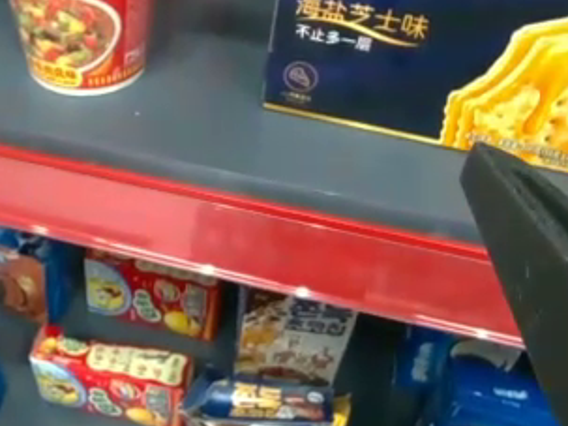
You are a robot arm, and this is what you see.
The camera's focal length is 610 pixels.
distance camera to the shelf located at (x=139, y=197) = 28.3 centimeters
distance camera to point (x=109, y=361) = 56.3 centimeters
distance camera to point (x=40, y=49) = 29.5 centimeters
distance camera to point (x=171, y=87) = 32.6 centimeters
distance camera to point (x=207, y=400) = 47.9 centimeters
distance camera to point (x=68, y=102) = 30.7 centimeters
